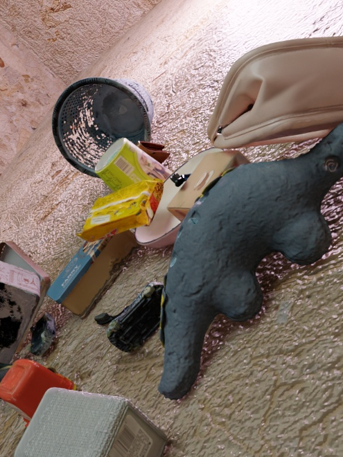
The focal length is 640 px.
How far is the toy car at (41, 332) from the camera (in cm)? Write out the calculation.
Edge pixels: (44, 313), (42, 356)
True size: about 7.2 cm
Size in the image = sqrt((44 - 42)^2 + (356 - 313)^2) = 43 px
Distance from the camera = focal length * true size / size in the image = 640 * 7.2 / 43 = 107.2 cm
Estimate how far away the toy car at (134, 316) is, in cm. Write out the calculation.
Edge pixels: (108, 339), (163, 285)
True size: about 9.7 cm
Size in the image = sqrt((163 - 108)^2 + (339 - 285)^2) = 77 px
Distance from the camera = focal length * true size / size in the image = 640 * 9.7 / 77 = 80.6 cm
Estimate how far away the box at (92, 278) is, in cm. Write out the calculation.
Edge pixels: (129, 230), (69, 310)
True size: about 16.6 cm
Size in the image = sqrt((129 - 69)^2 + (310 - 230)^2) = 100 px
Distance from the camera = focal length * true size / size in the image = 640 * 16.6 / 100 = 106.2 cm
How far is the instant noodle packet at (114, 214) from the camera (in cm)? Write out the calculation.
Edge pixels: (77, 235), (162, 181)
True size: about 15.8 cm
Size in the image = sqrt((162 - 77)^2 + (235 - 181)^2) = 101 px
Distance from the camera = focal length * true size / size in the image = 640 * 15.8 / 101 = 100.1 cm
